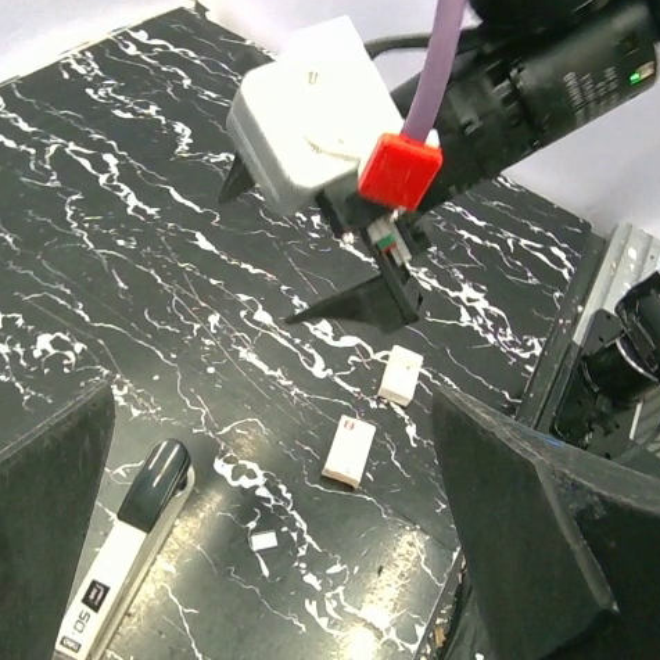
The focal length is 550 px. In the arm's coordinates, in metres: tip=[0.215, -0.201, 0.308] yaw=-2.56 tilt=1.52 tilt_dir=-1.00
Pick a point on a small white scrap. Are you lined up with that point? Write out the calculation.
Small white scrap: at (404, 362)
Where the gripper would land, going straight down: (193, 604)
Error right in the image ≈ 0.180 m
Error up in the image ≈ 0.216 m
Image right, in the arm's axes = (cos(yaw), sin(yaw)) = (cos(-2.56), sin(-2.56)) = (-0.836, -0.549)
Image up, in the arm's axes = (-sin(yaw), cos(yaw)) = (0.549, -0.836)
Move = error right · image right + error up · image up = 0.180 · (-0.836, -0.549) + 0.216 · (0.549, -0.836) = (-0.032, -0.279) m
Goal = tip + move = (0.215, -0.201) + (-0.032, -0.279) = (0.183, -0.480) m
Distance to move = √((-0.032)² + (-0.279)²) = 0.281 m
Lined up (within 0.02 m)? 0.281 ≥ 0.02, so no
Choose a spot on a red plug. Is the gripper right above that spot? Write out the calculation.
Red plug: at (401, 171)
Where the gripper would land, going straight down: (193, 604)
Error right in the image ≈ 0.029 m
Error up in the image ≈ 0.054 m
Image right, in the arm's axes = (cos(yaw), sin(yaw)) = (cos(-2.56), sin(-2.56)) = (-0.836, -0.549)
Image up, in the arm's axes = (-sin(yaw), cos(yaw)) = (0.549, -0.836)
Move = error right · image right + error up · image up = 0.029 · (-0.836, -0.549) + 0.054 · (0.549, -0.836) = (0.005, -0.061) m
Goal = tip + move = (0.215, -0.201) + (0.005, -0.061) = (0.220, -0.262) m
Distance to move = √(0.005² + (-0.061)²) = 0.061 m
Lined up (within 0.02 m)? 0.061 ≥ 0.02, so no
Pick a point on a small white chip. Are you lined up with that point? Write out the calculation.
Small white chip: at (262, 541)
Where the gripper would land, going straight down: (193, 604)
Error right in the image ≈ 0.048 m
Error up in the image ≈ 0.046 m
Image right, in the arm's axes = (cos(yaw), sin(yaw)) = (cos(-2.56), sin(-2.56)) = (-0.836, -0.549)
Image up, in the arm's axes = (-sin(yaw), cos(yaw)) = (0.549, -0.836)
Move = error right · image right + error up · image up = 0.048 · (-0.836, -0.549) + 0.046 · (0.549, -0.836) = (-0.015, -0.065) m
Goal = tip + move = (0.215, -0.201) + (-0.015, -0.065) = (0.200, -0.266) m
Distance to move = √((-0.015)² + (-0.065)²) = 0.067 m
Lined up (within 0.02 m)? 0.067 ≥ 0.02, so no
